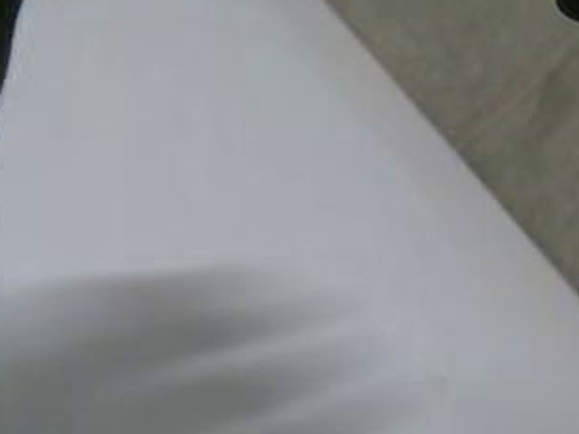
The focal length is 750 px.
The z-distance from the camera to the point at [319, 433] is 26.2 cm.
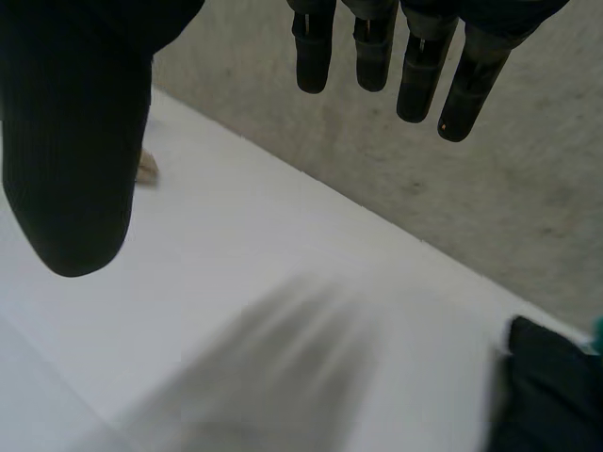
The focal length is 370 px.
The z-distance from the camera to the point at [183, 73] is 77.3 cm.
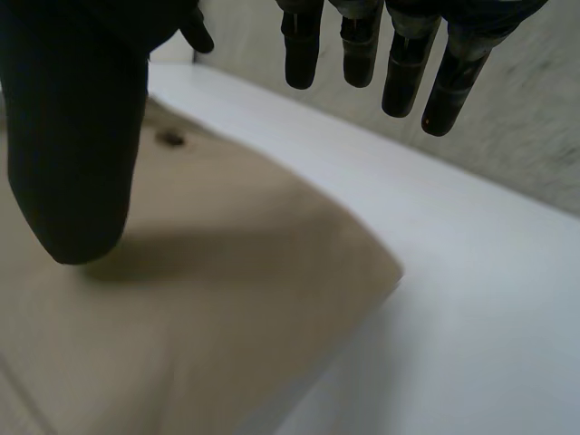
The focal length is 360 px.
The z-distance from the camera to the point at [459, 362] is 21.7 cm.
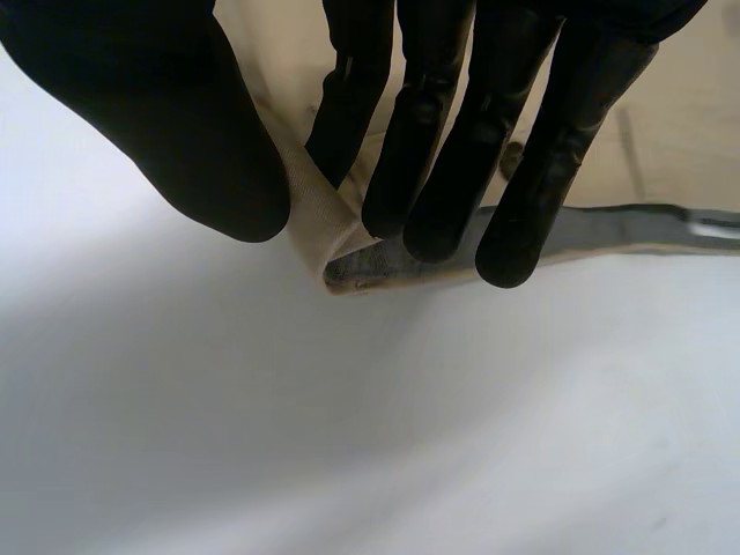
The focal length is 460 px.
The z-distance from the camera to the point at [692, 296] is 25.6 cm.
